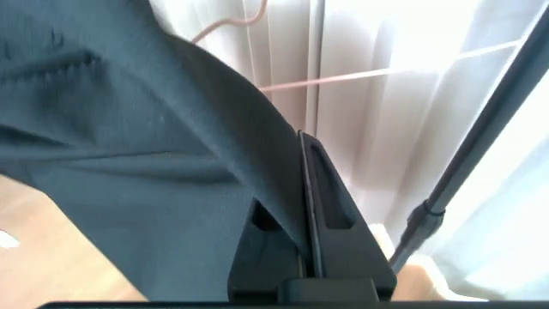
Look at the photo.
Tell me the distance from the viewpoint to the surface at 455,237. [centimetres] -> 90.1 cm
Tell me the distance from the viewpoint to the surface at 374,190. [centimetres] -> 105.6 cm
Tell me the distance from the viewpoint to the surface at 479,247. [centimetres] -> 84.8 cm
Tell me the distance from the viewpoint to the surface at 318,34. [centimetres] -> 79.3 cm
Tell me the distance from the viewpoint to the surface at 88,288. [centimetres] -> 110.0 cm
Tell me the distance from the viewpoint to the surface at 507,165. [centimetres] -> 65.0 cm
